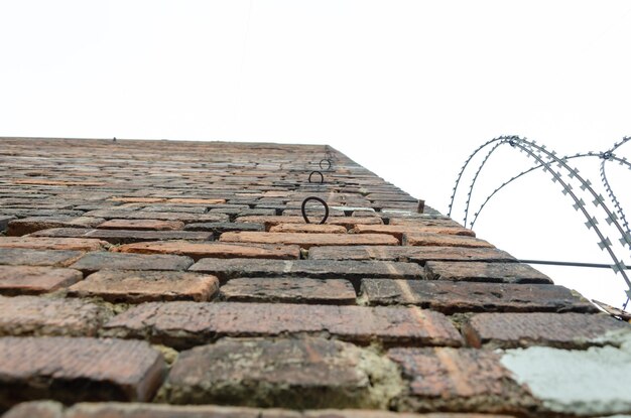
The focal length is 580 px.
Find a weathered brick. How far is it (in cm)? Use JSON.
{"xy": [279, 323], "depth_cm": 37.5}
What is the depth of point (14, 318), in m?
0.367
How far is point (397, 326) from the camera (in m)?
0.379
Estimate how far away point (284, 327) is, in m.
0.370
